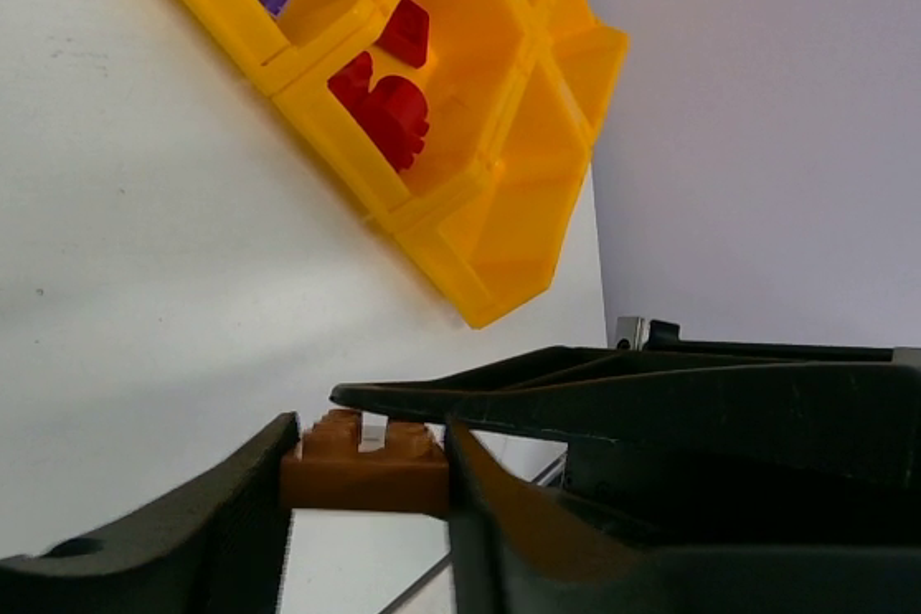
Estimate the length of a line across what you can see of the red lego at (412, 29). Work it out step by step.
True size ≈ 3.9 cm
Edge pixels: (397, 58), (424, 10)
Apparent size = √((424 − 397)² + (58 − 10)²) = 55 px
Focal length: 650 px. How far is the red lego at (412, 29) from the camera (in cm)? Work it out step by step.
Distance from the camera = focal length × true size / apparent size = 650 × 3.9 / 55 = 46.1 cm
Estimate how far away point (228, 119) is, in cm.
36.3
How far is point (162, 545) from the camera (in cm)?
7.4
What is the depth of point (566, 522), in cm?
8.6
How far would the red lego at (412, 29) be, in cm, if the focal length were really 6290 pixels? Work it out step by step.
Distance from the camera = focal length × true size / apparent size = 6290 × 3.9 / 55 = 446.0 cm
